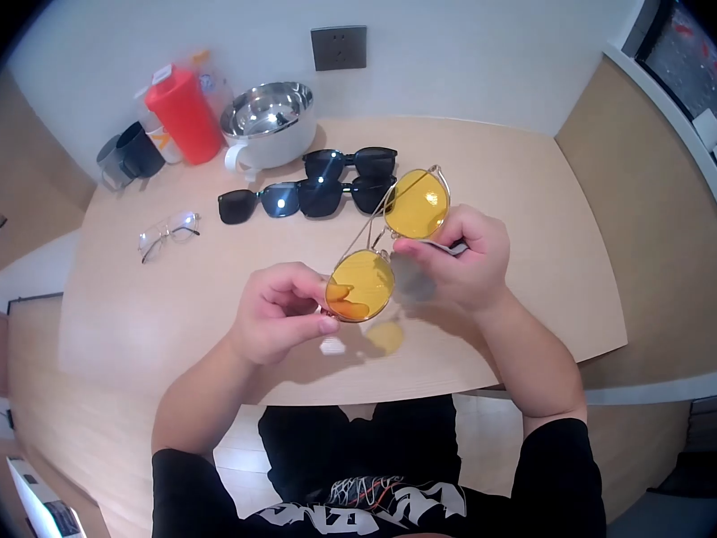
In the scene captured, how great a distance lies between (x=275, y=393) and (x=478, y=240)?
0.931ft

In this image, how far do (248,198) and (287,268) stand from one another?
247 millimetres

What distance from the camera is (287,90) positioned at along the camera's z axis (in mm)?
361

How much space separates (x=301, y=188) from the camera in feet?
1.339

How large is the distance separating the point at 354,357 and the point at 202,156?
1.515ft

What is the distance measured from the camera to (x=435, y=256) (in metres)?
0.214

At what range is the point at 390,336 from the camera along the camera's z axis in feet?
1.101

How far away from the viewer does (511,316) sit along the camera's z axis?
0.247m

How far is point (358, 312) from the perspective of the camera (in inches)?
8.61

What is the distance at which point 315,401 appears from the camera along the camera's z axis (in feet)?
1.006

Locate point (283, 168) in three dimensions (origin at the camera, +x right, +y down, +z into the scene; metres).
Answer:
(-0.128, -0.172, 0.438)

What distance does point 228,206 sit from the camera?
15.69 inches

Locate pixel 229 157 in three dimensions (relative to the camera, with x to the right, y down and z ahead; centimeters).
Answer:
(-18.2, -16.0, 33.8)

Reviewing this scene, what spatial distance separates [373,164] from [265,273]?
10.74 inches

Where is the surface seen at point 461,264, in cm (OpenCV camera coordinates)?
(8.5, -0.4, 21.6)

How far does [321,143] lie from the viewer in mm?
449
